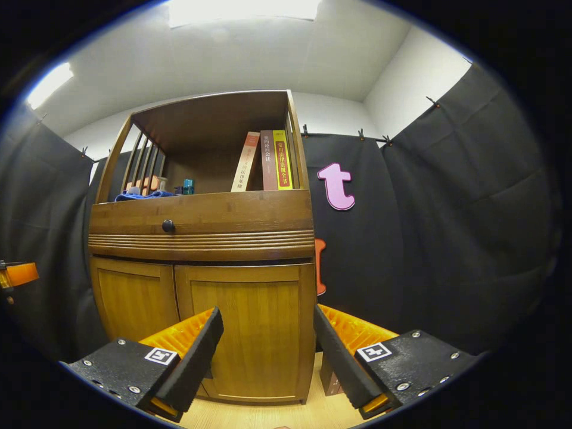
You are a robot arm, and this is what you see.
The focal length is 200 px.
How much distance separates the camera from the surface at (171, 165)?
74.0 cm
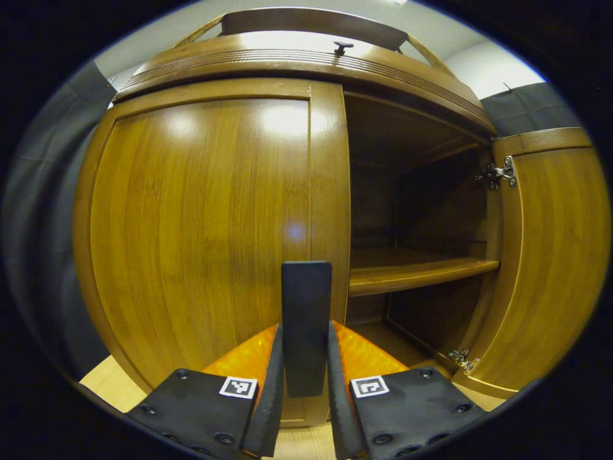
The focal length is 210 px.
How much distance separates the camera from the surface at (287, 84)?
13.4 cm
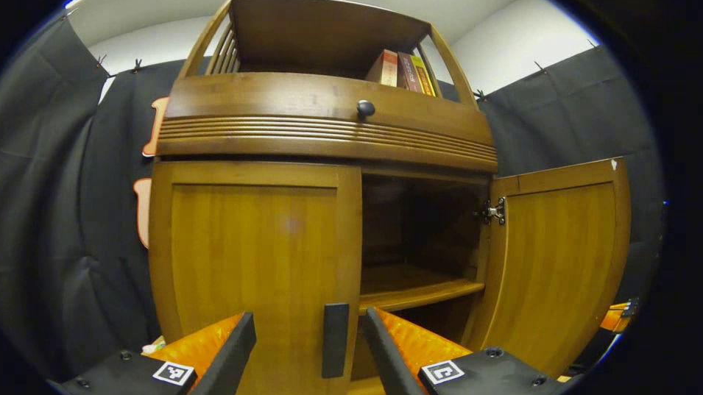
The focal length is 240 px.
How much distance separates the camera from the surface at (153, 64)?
65.0 cm
